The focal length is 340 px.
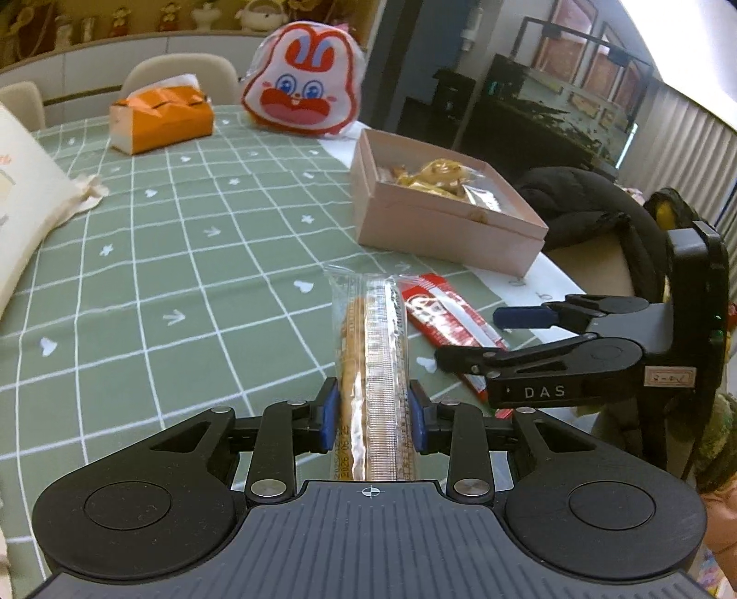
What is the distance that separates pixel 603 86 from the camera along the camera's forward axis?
2.003 meters

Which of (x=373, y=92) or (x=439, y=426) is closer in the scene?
(x=439, y=426)

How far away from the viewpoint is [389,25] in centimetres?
200.6

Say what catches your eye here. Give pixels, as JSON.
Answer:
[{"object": "long clear-wrapped bread snack", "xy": [371, 350]}]

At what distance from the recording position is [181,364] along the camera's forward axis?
175mm

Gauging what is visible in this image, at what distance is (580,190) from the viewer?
0.596 m

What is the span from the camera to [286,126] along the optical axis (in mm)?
512

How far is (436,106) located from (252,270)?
2.319 meters

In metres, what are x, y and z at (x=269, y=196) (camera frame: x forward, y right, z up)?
(0.342, -0.106, 0.114)

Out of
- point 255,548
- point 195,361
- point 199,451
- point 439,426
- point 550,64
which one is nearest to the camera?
point 255,548

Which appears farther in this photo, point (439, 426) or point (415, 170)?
point (415, 170)

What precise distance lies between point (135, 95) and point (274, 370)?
438 millimetres

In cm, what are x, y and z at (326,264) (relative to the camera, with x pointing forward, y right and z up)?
(28.0, -3.5, 3.3)

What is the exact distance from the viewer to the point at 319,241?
0.303 meters

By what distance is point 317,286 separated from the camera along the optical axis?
10.07 inches

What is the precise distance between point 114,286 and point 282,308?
0.129 metres

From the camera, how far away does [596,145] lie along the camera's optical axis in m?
1.541

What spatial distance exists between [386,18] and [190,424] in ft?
9.622
